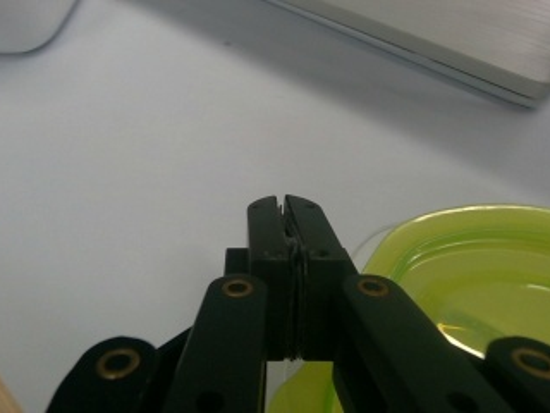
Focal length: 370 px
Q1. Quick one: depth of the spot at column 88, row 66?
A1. Maybe 22.5 cm.

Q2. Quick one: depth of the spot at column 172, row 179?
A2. Maybe 18.6 cm.

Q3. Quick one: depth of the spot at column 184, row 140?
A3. Maybe 19.6 cm.

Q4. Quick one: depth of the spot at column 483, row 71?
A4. Maybe 18.4 cm.

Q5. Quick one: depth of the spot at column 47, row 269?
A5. Maybe 17.1 cm.

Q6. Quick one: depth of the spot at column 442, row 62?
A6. Maybe 19.3 cm.

